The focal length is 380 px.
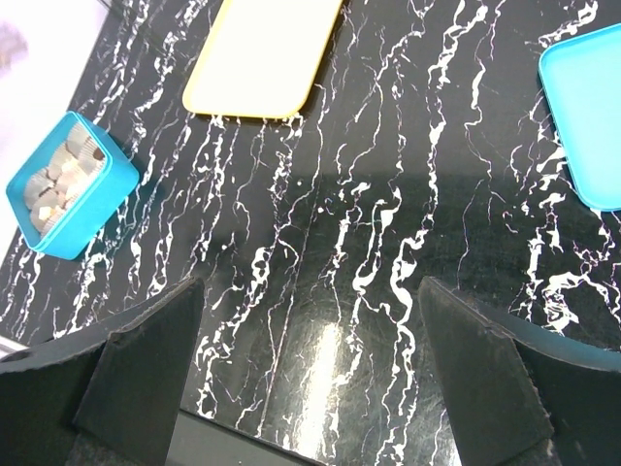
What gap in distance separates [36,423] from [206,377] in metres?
0.410

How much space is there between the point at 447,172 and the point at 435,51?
0.530ft

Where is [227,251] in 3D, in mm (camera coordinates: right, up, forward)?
(-110, -19, 483)

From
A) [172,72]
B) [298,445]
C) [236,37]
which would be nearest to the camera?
[298,445]

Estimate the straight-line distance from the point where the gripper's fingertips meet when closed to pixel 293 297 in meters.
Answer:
0.284

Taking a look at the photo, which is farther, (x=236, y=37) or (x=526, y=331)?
(x=236, y=37)

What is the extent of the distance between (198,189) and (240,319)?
0.202 m

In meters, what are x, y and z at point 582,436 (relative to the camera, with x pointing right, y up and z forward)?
(0.044, -0.033, 0.061)

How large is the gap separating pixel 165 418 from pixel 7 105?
852 millimetres

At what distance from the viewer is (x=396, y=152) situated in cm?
43.2

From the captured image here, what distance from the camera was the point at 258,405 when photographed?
406 millimetres

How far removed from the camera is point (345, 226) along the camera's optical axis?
0.429 meters

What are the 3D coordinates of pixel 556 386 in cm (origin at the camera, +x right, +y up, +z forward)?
(4.2, -2.6, 6.5)

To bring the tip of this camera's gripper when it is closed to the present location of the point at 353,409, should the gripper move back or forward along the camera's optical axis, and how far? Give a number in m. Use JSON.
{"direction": "forward", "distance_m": 0.218}

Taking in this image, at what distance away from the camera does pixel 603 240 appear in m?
0.327

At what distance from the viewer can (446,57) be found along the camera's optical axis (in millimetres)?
444

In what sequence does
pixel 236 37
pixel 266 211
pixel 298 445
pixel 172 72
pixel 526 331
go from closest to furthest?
pixel 526 331 → pixel 298 445 → pixel 266 211 → pixel 236 37 → pixel 172 72

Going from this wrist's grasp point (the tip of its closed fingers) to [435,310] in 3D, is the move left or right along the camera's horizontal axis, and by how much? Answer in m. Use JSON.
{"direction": "right", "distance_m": 0.043}

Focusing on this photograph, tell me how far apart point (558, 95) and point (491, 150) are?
8.3cm

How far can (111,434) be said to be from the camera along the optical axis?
0.083 metres

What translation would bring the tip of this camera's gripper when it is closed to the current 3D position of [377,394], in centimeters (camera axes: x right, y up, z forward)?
(6.3, -13.1, 21.3)

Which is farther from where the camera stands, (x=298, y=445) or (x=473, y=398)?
(x=298, y=445)

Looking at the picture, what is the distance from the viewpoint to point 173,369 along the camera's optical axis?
0.118 m

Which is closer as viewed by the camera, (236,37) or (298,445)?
(298,445)

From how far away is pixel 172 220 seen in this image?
0.538m

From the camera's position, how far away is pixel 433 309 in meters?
0.133

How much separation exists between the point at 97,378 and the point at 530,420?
3.44 inches
